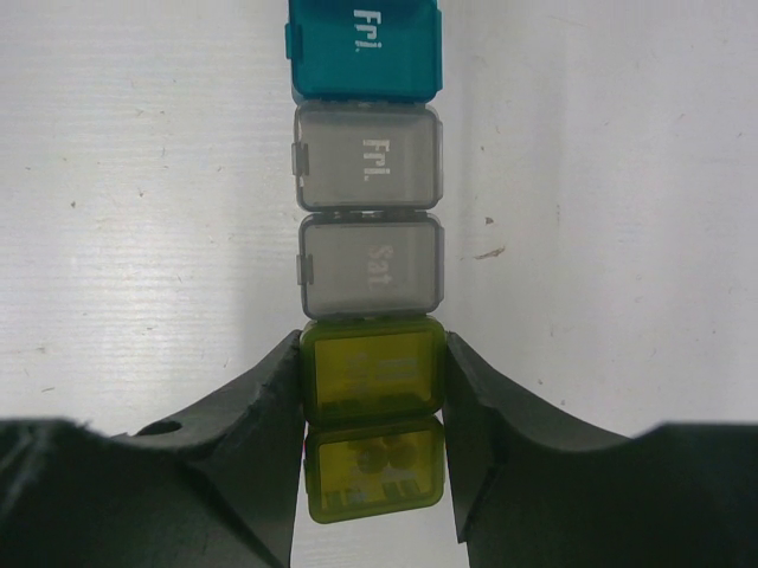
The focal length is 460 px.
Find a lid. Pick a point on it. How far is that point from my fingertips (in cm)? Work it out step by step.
Where the fingertips would meet: at (376, 341), depth ≈ 14.9 cm
Lid: at (361, 156), depth ≈ 12.0 cm
Forward = object depth - fingertip depth = 12.0 - 14.9 = -2.9 cm
Right of the fingertips ≈ -0.3 cm
Down from the fingertips ≈ -5.2 cm
Straight-line distance = √(forward² + right² + down²) = √((-2.9)² + (-0.3)² + (-5.2)²) = 6.0 cm
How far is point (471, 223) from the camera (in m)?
0.23
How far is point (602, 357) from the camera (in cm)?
23.8
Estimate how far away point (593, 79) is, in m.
0.23
